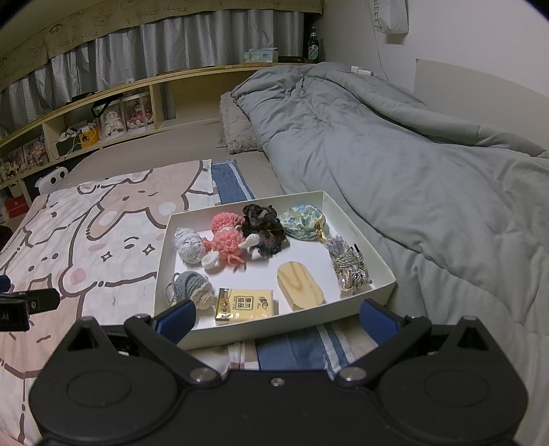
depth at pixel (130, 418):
3.5 centimetres
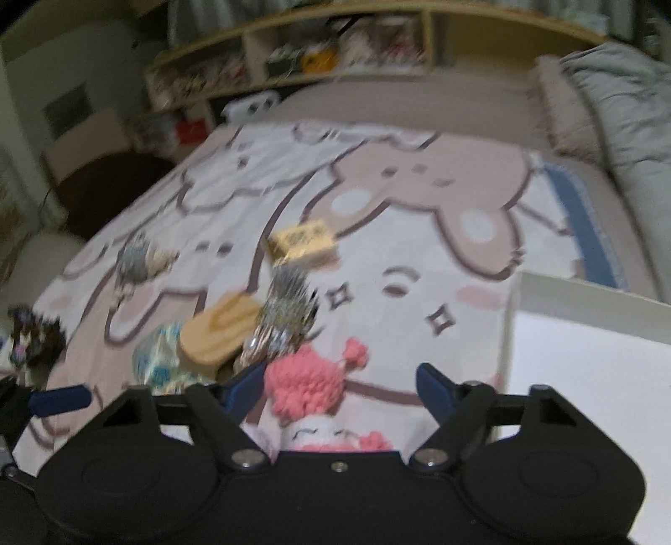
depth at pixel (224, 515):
3.9 centimetres
